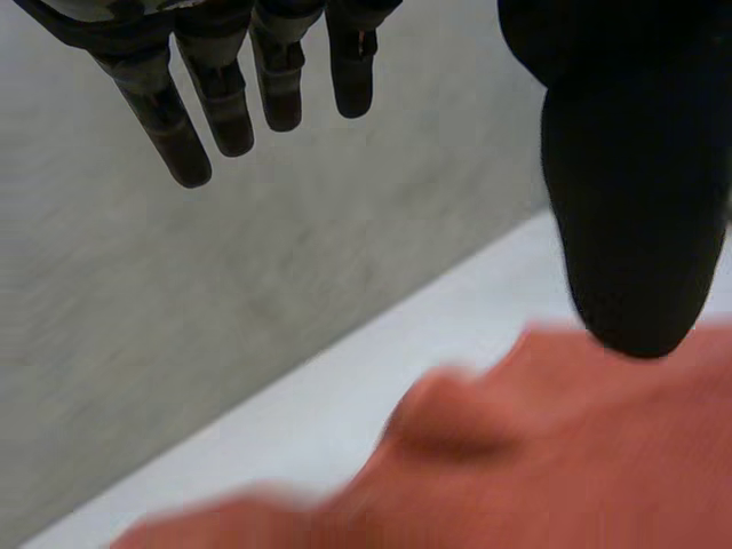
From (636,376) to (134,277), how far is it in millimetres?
543

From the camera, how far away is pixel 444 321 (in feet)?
1.903

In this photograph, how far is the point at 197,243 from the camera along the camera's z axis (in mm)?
595

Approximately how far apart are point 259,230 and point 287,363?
196mm

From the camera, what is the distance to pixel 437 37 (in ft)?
2.662

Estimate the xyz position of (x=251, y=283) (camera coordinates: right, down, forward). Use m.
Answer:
(-0.163, 0.007, 0.630)

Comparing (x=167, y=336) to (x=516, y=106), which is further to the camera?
(x=516, y=106)

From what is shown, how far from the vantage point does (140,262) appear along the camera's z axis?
559mm

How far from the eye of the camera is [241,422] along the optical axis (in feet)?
1.829

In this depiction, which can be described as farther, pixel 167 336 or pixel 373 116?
pixel 373 116

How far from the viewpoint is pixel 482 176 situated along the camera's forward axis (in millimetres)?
861

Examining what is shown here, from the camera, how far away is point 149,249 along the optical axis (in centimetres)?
56.5

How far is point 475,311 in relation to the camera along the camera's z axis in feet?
1.869

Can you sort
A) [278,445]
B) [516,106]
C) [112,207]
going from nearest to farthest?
[278,445], [112,207], [516,106]

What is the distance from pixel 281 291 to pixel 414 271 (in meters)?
0.240

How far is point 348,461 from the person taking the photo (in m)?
0.374

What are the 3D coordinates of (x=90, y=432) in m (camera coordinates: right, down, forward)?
(-0.328, 0.184, 0.528)

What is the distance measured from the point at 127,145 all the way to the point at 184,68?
13.0 centimetres

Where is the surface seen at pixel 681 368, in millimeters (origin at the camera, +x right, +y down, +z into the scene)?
(223, 65, 317)

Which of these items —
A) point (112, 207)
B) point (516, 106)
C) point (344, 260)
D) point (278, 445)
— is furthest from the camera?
point (516, 106)

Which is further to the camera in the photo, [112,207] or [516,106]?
[516,106]

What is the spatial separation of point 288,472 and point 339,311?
328 millimetres

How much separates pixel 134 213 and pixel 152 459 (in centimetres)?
30.9
